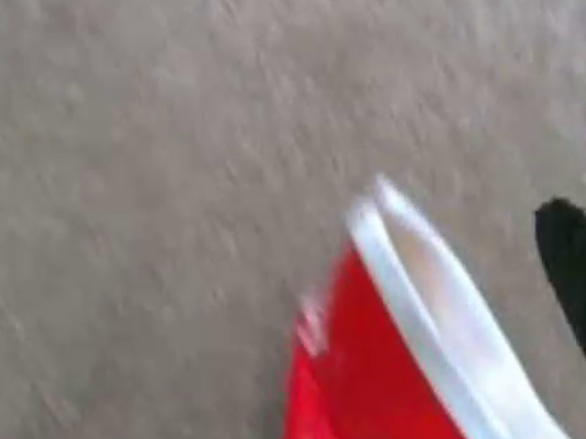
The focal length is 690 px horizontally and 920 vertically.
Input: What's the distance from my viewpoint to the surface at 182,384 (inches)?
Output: Depth: 8.3 in.
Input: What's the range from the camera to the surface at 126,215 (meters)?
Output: Estimated at 0.216 m.
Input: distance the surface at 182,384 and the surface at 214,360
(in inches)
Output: About 0.5 in apart.
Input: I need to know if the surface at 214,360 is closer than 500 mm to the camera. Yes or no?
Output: yes
